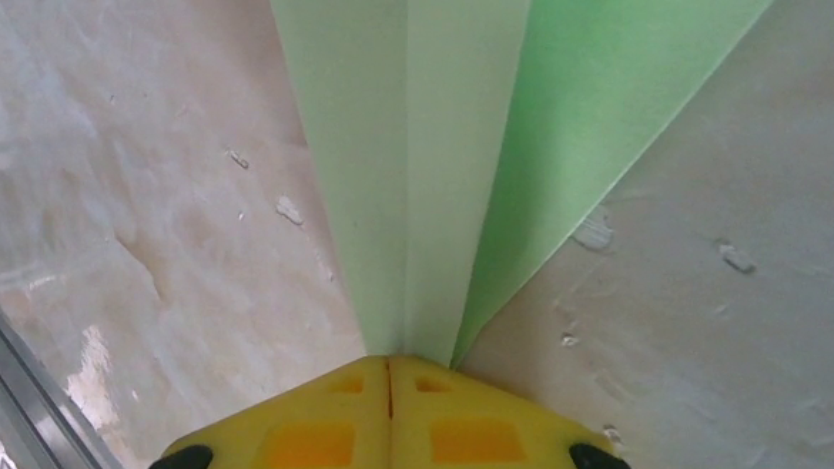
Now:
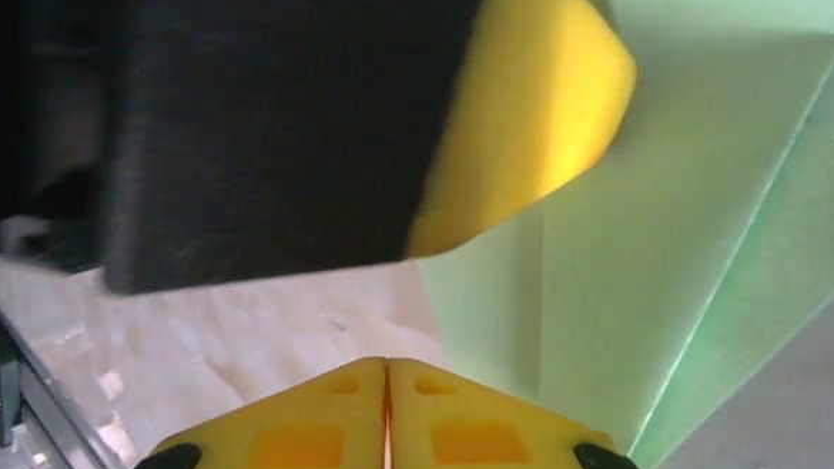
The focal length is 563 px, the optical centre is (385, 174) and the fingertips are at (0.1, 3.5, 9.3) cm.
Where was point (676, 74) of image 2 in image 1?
out of view
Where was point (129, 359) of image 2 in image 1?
[46, 252]
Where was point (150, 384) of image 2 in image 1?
[67, 276]
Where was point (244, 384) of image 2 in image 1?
[152, 256]
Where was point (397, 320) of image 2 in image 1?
[296, 140]
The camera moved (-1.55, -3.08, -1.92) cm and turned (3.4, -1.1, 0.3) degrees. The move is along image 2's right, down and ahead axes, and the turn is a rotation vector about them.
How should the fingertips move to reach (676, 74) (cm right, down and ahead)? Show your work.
In image 1: out of view, so can't triangulate
Estimated depth ~ 7.8 cm
Right of the camera = (x - centre x) * depth / focal length = (676 - 385) * 7.8 / 563 = 4.0 cm
Down from the camera = (y - centre y) * depth / focal length = (74 - 174) * 7.8 / 563 = -1.4 cm
Offset = (right, down, depth) - fingertips = (4.0, -1.4, 7.8) - (0.1, 3.5, 9.3) = (3.9, -4.9, -1.5) cm
Would the fingertips close on that exact spot? no
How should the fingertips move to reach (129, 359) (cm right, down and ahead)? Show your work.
In image 1: (46, 252)
Lens distortion: small
Corrected for the turn = (46, 252) rotated by (-3.4, 1.1, -0.3) degrees = (58, 287)
Parallax in y = 287 - 359 = -72 px
Pixels from centre = 287 - 174 = 113 px
Depth = (focal length * move down - pixels from centre * move ahead) / parallax = (563 * (-3.08) - 113 * (-1.92)) / (-72) = (-1734.04 - (-216.96)) / (-72) = -1517.08 / (-72) = 21.1 cm
Right of the camera ~ -9.7 cm
Down from the camera ~ 7.0 cm
Offset = (right, down, depth) - fingertips = (-9.7, 7.0, 21.1) - (0.1, 3.5, 9.3) = (-9.8, 3.5, 11.8) cm
Would the fingertips close on that exact spot? no
